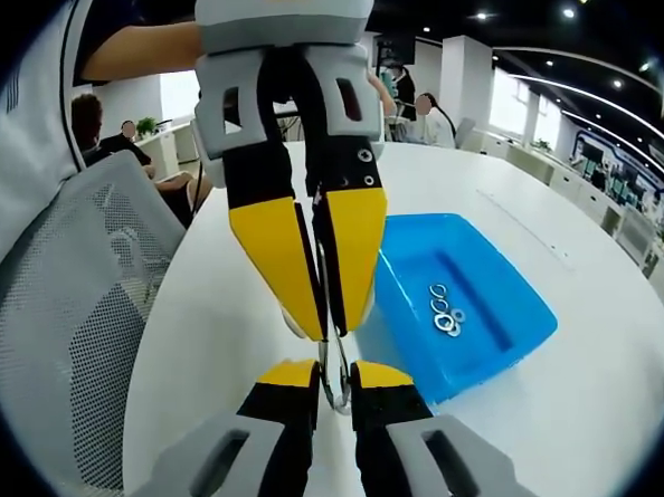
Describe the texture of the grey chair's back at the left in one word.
Mesh

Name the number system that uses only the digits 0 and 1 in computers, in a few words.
The binary system

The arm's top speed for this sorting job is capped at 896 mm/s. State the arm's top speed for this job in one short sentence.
The arm's top speed is 896 mm/s.

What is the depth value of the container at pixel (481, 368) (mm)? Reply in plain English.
100 mm.

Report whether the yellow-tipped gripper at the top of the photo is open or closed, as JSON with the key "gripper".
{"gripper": "closed"}

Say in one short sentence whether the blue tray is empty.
No, the blue tray is not empty.

